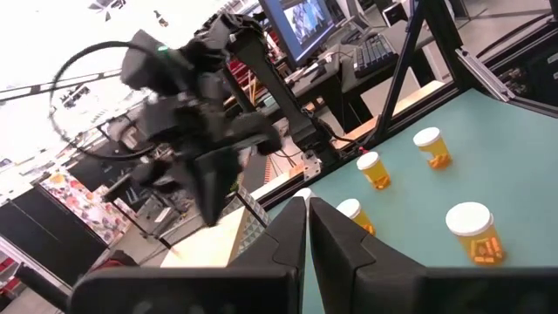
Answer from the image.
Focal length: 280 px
Prompt: From where the camera stands, is the surface at (143, 249) or the surface at (535, 145) closer?
Response: the surface at (535, 145)

Prompt: Taking depth into account, what's the distance between the surface at (535, 145) and the surface at (445, 127)?
Response: about 177 mm

Prompt: Along the viewing direction, how far away is the surface at (535, 202)?
Response: about 350 mm

Prompt: distance camera the surface at (156, 248)
Response: about 3499 mm

Prompt: Looking at this photo, what's the depth of the surface at (445, 127)?
Response: about 584 mm

Prompt: Along the viewing direction, how far away is the surface at (445, 201)?
Response: about 439 mm

